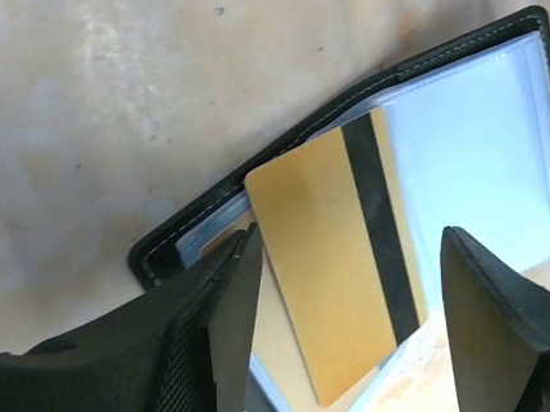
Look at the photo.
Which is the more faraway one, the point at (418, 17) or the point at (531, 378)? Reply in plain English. The point at (418, 17), by depth.
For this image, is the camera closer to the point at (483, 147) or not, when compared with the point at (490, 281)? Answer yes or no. No.
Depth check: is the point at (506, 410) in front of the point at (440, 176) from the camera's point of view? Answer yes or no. Yes.
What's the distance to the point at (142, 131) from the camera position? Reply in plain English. I'd say 13.7 cm.
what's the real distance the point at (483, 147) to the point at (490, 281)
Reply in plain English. 9.9 cm or so.
